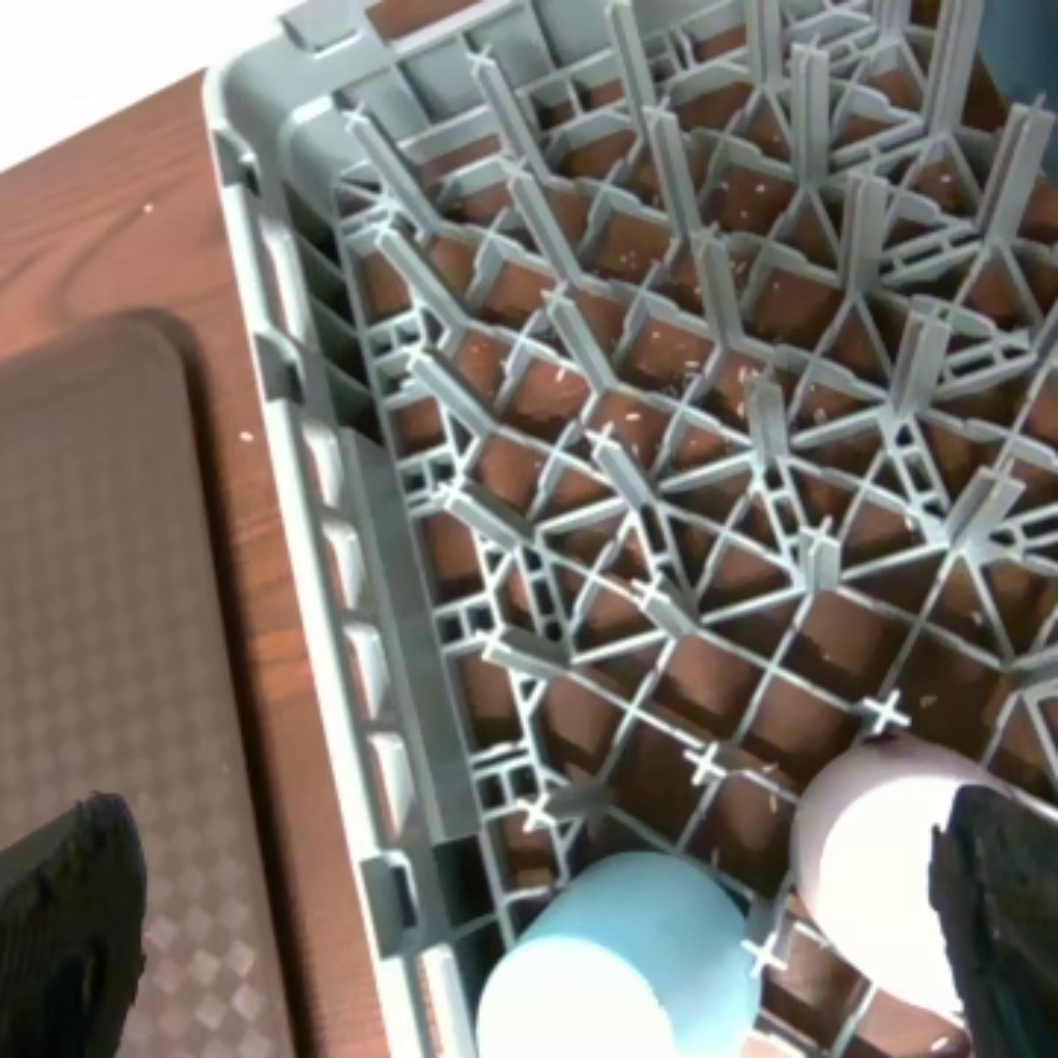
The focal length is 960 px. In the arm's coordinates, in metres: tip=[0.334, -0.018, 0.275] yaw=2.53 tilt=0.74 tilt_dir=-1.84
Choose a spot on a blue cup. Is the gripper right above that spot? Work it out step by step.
Blue cup: pixel (624, 980)
Where the gripper would land: (742, 808)
Error right in the image ≈ -0.027 m
Error up in the image ≈ -0.043 m
Image right, in the arm's axes = (cos(yaw), sin(yaw)) = (cos(2.53), sin(2.53)) = (-0.819, 0.574)
Image up, in the arm's axes = (-sin(yaw), cos(yaw)) = (-0.574, -0.819)
Move = error right × image right + error up × image up = -0.027 × (-0.819, 0.574) + (-0.043) × (-0.574, -0.819) = (0.047, 0.020) m
New position = tip + move = (0.334, -0.018) + (0.047, 0.020) = (0.381, 0.002) m
Distance to move = √(0.047² + 0.020²) = 0.051 m
Lined up (within 0.02 m)? 0.051 ≥ 0.02, so no
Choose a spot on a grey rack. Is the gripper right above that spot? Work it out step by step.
Grey rack: pixel (759, 442)
Where the gripper would land: (742, 808)
Error right in the image ≈ 0.015 m
Error up in the image ≈ 0.129 m
Image right, in the arm's axes = (cos(yaw), sin(yaw)) = (cos(2.53), sin(2.53)) = (-0.819, 0.574)
Image up, in the arm's axes = (-sin(yaw), cos(yaw)) = (-0.574, -0.819)
Move = error right × image right + error up × image up = 0.015 × (-0.819, 0.574) + 0.129 × (-0.574, -0.819) = (-0.086, -0.097) m
New position = tip + move = (0.334, -0.018) + (-0.086, -0.097) = (0.248, -0.115) m
Distance to move = √((-0.086)² + (-0.097)²) = 0.130 m
Lined up (within 0.02 m)? 0.130 ≥ 0.02, so no
